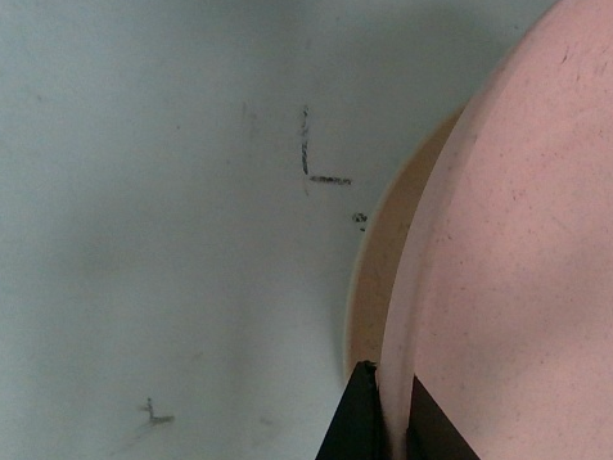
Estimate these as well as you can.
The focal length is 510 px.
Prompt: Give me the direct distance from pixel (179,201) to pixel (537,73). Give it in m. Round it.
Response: 0.12m

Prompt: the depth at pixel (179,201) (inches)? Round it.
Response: 7in

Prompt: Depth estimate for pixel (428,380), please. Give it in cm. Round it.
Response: 12cm

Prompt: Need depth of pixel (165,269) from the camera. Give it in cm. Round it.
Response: 18cm

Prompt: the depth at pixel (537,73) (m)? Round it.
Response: 0.13m

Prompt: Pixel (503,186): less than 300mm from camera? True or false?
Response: True

